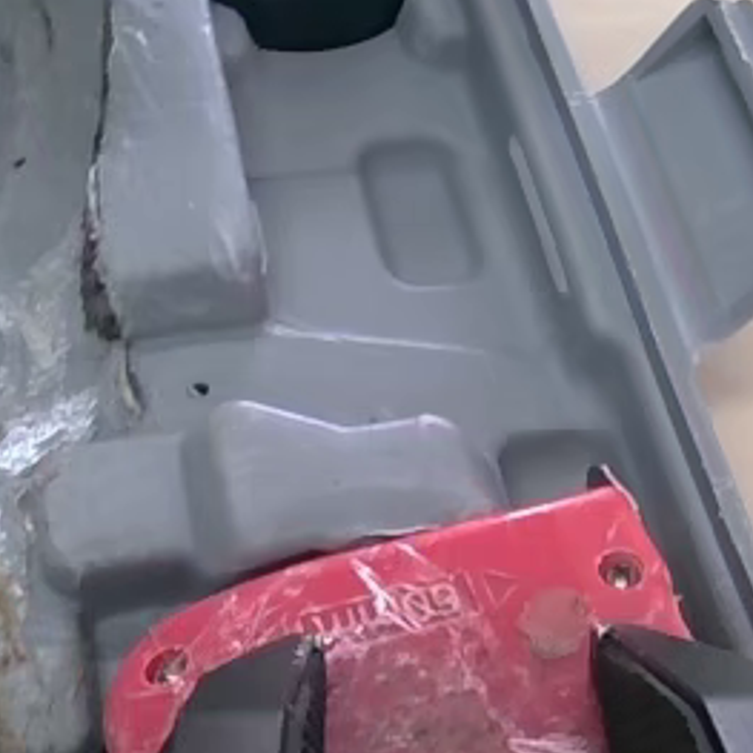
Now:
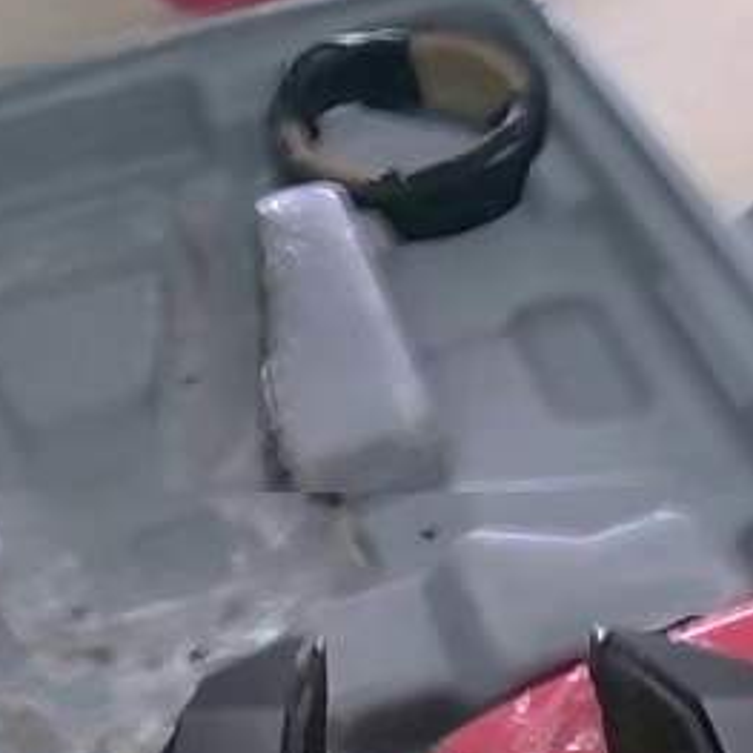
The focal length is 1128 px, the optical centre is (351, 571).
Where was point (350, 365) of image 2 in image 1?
[178, 181]
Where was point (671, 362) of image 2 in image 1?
[509, 231]
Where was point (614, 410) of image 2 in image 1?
[443, 272]
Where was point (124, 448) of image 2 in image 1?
out of view
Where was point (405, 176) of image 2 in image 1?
out of view
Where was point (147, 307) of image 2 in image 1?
out of view
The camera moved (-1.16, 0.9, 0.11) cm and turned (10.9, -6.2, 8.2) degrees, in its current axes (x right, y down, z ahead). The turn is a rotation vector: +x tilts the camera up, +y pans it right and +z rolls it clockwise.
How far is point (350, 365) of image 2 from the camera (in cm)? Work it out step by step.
Match in image 1: (178, 181)
Lens distortion: small
With the camera's turn undone = (178, 181) rotated by (-10.9, 6.2, -8.2) degrees = (270, 430)
Shift in x = 270 - 350 = -80 px
Pixels from centre = 270 - 351 = -81 px
Depth = (focal length * move right - pixels from centre * move ahead) / shift = (1128 * (-1.16) - (-81) * 0.11) / (-80) = (-1308.48 - (-8.91)) / (-80) = -1299.57 / (-80) = 16.2 cm
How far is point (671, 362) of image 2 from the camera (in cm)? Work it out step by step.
Match in image 1: (509, 231)
Lens distortion: small
With the camera's turn undone = (509, 231) rotated by (-10.9, 6.2, -8.2) degrees = (592, 423)
Shift in x = 592 - 671 = -79 px
Pixels from centre = 592 - 351 = 241 px
Depth = (focal length * move right - pixels from centre * move ahead) / shift = (1128 * (-1.16) - 241 * 0.11) / (-79) = (-1308.48 - 26.51) / (-79) = -1334.99 / (-79) = 16.9 cm
